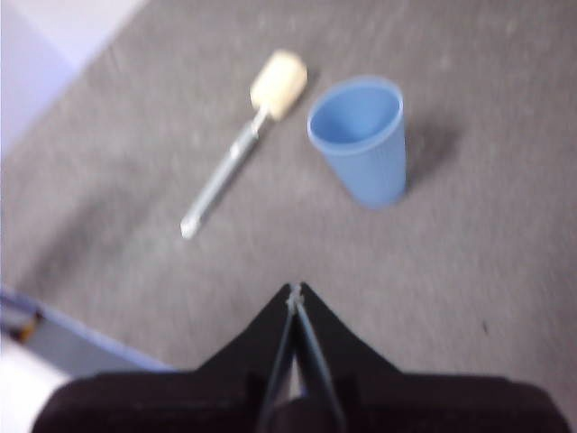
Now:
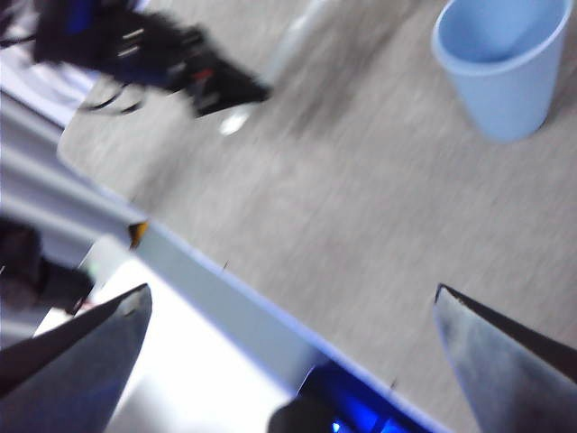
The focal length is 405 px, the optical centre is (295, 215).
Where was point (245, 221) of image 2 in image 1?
[149, 296]
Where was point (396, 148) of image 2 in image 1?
[291, 217]
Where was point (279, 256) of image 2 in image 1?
[186, 326]
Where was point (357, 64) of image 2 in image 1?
[253, 152]
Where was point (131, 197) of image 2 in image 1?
[18, 285]
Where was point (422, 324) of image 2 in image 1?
hidden
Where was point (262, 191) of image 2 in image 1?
[167, 265]
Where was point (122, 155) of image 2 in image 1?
[7, 244]
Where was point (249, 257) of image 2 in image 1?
[153, 331]
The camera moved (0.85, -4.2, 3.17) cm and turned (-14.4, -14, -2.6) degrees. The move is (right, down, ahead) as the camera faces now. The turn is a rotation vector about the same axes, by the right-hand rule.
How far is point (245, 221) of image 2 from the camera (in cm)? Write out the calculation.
Match in image 1: (149, 296)
Lens distortion: small
Without the rotation = (149, 296) rotated by (14.4, 14, 2.6) degrees = (255, 187)
Parallax in y = 187 - 221 = -34 px
Pixels from centre = 187 - 215 = -28 px
Depth = (focal length * move down - pixels from centre * move ahead) / parallax = (405 * (-4.2) - (-28) * 3.17) / (-34) = (-1701 - (-88.76)) / (-34) = -1612.24 / (-34) = 47.4 cm
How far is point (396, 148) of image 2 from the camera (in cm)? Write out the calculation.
Match in image 1: (291, 217)
Lens distortion: small
Without the rotation = (291, 217) rotated by (14.4, 14, 2.6) degrees = (396, 113)
Parallax in y = 113 - 148 = -35 px
Pixels from centre = 113 - 215 = -102 px
Depth = (focal length * move down - pixels from centre * move ahead) / parallax = (405 * (-4.2) - (-102) * 3.17) / (-35) = (-1701 - (-323.34)) / (-35) = -1377.66 / (-35) = 39.4 cm
